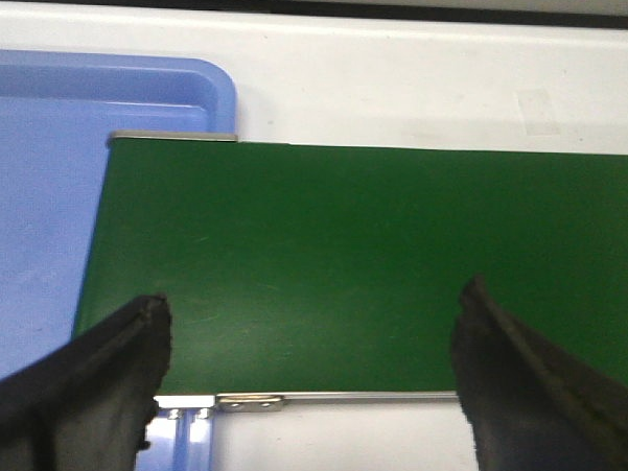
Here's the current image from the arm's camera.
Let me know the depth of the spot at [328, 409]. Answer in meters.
0.327 meters, roughly.
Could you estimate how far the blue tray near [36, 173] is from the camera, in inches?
Somewhere near 14.6 inches.
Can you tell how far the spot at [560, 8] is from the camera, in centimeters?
Estimated at 47.1 centimeters.
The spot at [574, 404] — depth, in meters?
That's 0.072 meters.
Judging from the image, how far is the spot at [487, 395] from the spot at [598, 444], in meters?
Roughly 0.034 meters.
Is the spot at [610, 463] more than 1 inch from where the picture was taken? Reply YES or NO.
YES.
